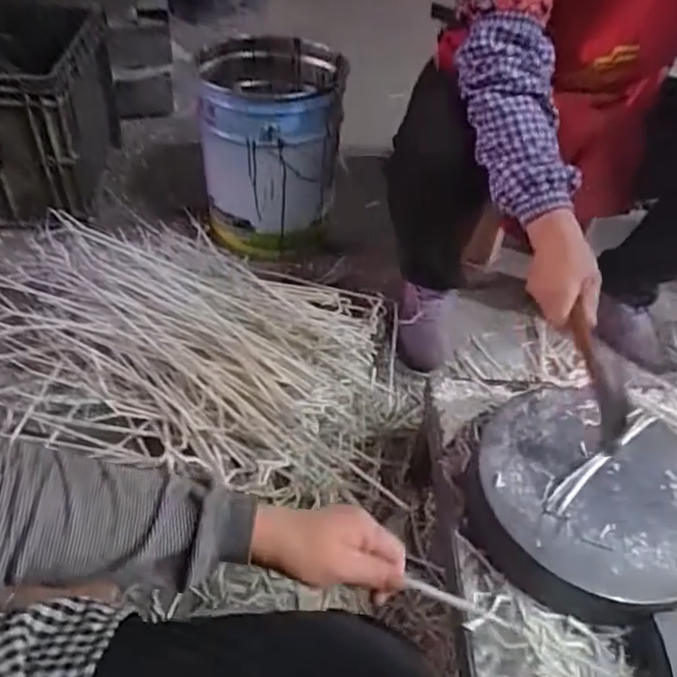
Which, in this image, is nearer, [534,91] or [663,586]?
[663,586]

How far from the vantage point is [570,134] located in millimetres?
1066

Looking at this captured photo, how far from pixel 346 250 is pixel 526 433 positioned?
851mm

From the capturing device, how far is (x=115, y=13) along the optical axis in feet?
5.161

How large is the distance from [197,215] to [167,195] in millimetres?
154

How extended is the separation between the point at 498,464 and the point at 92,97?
1121mm

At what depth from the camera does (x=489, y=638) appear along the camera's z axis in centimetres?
60.3

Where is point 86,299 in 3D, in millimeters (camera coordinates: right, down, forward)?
(-396, -62, 955)

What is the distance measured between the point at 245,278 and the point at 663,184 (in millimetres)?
783

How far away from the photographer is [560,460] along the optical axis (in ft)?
2.229

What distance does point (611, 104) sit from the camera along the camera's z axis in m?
0.993

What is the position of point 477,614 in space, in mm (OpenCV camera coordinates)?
(137, 273, 614)

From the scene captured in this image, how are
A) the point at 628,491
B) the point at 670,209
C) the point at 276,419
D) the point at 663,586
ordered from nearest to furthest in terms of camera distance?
the point at 663,586 → the point at 628,491 → the point at 276,419 → the point at 670,209

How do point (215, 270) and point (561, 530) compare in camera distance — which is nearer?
point (561, 530)

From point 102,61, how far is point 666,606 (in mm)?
1414

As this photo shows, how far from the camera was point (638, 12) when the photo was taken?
0.856 meters

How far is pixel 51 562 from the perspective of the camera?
1.451 ft

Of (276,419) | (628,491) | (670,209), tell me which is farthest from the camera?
(670,209)

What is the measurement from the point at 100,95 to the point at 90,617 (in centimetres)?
121.1

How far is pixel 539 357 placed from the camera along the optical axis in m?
1.156

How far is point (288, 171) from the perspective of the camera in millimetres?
1138

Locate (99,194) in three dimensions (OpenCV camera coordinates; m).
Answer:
(-0.526, -0.318, 1.340)
